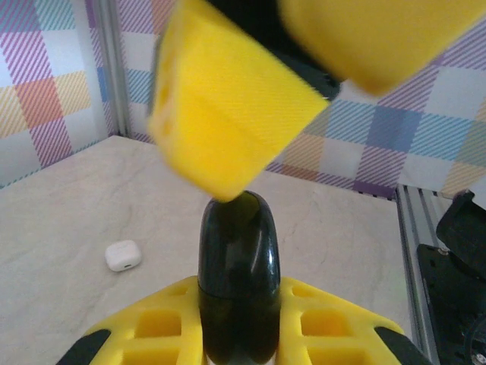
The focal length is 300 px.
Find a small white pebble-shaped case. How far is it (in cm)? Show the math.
Location: (122, 255)
Opposite edges: (118, 242), (127, 269)
Size in pixels = sqrt((127 - 118)^2 + (269 - 242)^2) = 28 px
True size: about 4.1 cm
Distance from the camera = focal length * true size / size in pixels = 300 * 4.1 / 28 = 43.9 cm
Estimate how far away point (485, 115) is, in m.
0.552
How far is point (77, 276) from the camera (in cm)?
39.3
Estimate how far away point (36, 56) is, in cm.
59.2
